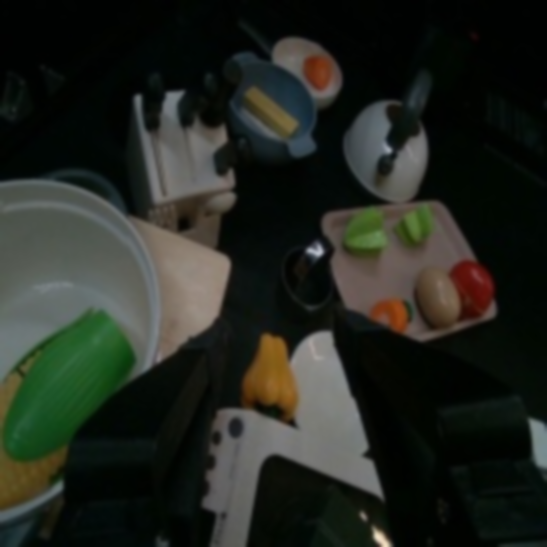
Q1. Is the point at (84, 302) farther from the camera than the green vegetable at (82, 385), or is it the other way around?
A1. The point at (84, 302)

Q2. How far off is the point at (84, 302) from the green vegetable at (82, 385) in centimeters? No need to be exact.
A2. 7 centimetres

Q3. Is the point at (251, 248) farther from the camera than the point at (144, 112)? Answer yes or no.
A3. Yes

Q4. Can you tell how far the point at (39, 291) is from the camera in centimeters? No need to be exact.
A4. 23 centimetres

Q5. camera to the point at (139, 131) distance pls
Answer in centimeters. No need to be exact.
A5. 29 centimetres

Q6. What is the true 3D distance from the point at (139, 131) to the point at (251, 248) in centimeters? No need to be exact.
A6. 17 centimetres

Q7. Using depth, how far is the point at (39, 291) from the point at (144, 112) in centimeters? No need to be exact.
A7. 14 centimetres

